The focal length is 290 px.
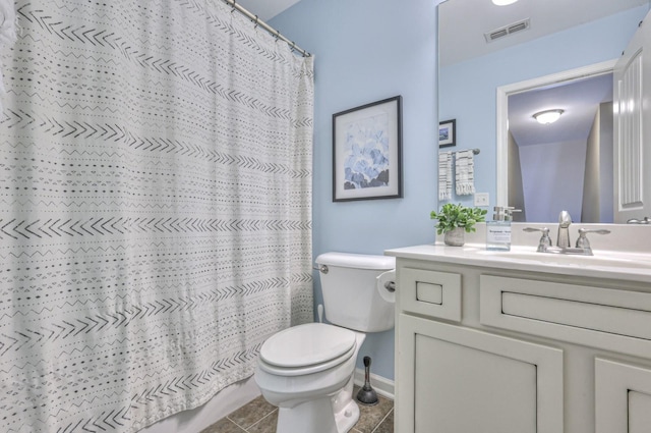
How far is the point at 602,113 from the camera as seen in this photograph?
42.3 inches

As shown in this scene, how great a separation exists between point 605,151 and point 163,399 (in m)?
1.97

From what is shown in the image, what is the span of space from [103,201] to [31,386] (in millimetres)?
599

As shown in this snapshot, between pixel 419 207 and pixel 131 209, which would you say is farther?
pixel 419 207

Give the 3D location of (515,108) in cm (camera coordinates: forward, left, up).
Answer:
(123, -81, 46)

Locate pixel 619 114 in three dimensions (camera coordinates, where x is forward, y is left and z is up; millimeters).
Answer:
(1051, -1079, 373)

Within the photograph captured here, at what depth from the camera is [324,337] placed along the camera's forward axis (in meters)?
1.26

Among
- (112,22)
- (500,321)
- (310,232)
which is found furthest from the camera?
(310,232)

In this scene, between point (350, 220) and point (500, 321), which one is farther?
point (350, 220)

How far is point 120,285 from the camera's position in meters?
1.04

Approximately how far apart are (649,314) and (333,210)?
4.46 ft

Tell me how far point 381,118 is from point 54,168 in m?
1.40

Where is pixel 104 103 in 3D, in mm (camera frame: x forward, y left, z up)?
(1019, 786, 401)

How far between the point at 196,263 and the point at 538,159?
1.52 m

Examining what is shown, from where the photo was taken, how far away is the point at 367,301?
1.43 meters

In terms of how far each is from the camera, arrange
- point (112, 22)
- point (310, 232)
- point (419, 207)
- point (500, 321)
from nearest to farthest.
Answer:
point (500, 321), point (112, 22), point (419, 207), point (310, 232)

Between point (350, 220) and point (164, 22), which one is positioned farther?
point (350, 220)

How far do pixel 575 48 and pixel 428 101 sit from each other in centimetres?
56

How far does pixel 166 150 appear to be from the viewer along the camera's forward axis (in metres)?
1.20

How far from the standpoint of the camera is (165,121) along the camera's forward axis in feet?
3.93

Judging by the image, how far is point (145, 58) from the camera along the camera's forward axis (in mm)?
1142

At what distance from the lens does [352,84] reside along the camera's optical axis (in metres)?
1.70

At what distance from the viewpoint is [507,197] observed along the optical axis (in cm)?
123
